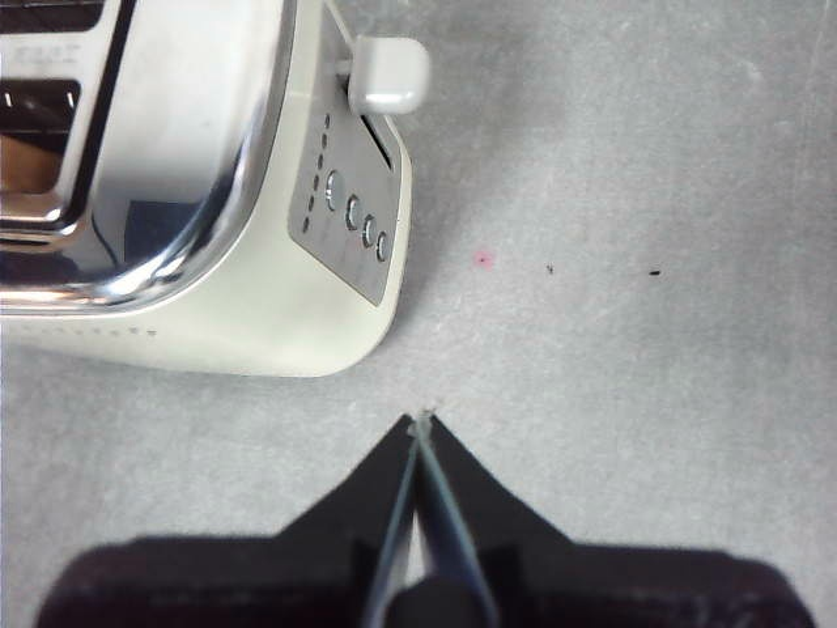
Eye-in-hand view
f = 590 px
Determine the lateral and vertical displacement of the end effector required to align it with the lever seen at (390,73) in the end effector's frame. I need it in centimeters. left: 1.3; up: 7.5
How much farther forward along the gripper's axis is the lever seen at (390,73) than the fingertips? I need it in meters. 0.113
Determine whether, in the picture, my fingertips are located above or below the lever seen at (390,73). below
